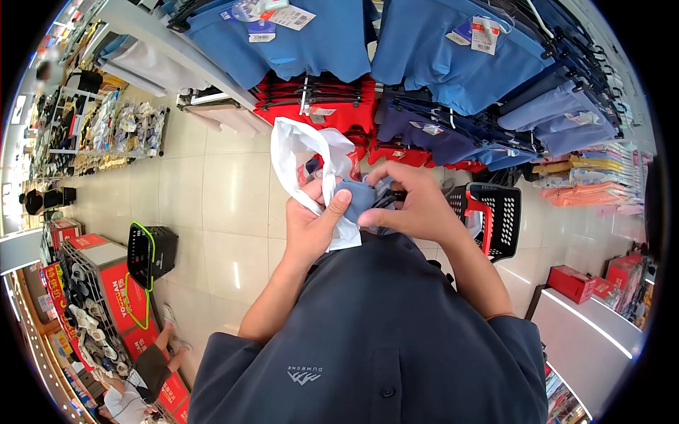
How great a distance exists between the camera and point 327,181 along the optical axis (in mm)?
273

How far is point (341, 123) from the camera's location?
697 millimetres

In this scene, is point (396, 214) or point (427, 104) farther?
point (427, 104)

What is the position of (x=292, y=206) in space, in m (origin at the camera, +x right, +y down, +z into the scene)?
(-0.047, -0.004, 0.275)

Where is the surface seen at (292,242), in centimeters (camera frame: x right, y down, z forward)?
(-4.8, 4.2, 27.8)

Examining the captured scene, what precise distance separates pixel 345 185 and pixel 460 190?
827mm

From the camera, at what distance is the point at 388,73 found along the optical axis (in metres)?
0.42

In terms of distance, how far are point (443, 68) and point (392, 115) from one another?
0.24 metres

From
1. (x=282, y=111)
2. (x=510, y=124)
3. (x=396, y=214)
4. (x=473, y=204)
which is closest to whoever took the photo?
(x=396, y=214)

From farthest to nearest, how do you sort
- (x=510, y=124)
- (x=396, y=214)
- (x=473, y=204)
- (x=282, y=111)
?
(x=473, y=204), (x=282, y=111), (x=510, y=124), (x=396, y=214)

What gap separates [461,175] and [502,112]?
0.97 m

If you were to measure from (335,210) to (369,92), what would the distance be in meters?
0.44

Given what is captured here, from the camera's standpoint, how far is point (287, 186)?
0.27 m

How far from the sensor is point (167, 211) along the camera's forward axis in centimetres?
154.4

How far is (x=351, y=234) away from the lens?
337 millimetres

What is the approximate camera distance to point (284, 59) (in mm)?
336

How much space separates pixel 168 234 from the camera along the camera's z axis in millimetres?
1403

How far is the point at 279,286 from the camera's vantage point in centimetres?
29.9

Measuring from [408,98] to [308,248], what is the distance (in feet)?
1.60

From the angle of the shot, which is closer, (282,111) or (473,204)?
(282,111)

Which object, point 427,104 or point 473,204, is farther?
point 473,204

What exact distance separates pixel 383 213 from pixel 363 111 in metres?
0.41

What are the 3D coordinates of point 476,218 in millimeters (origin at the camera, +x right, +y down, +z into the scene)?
(794, 45, 984)
